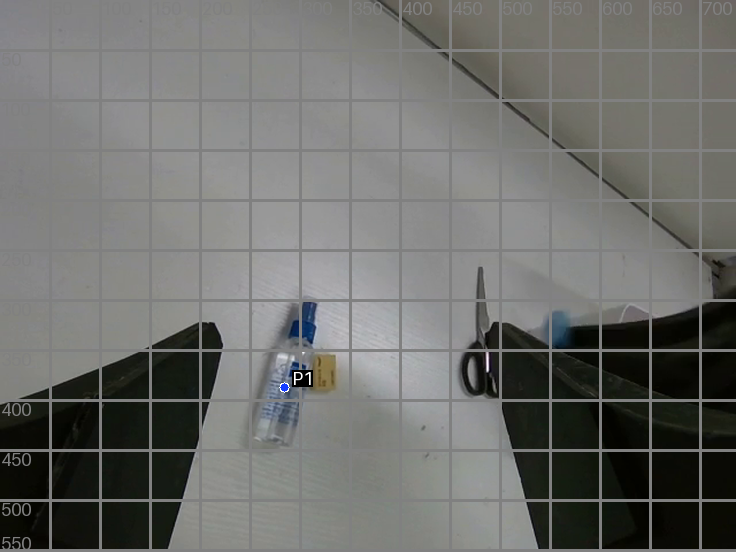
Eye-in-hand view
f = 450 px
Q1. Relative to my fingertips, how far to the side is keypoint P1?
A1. 66 millimeters to the left

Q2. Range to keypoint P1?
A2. ~371 millimeters

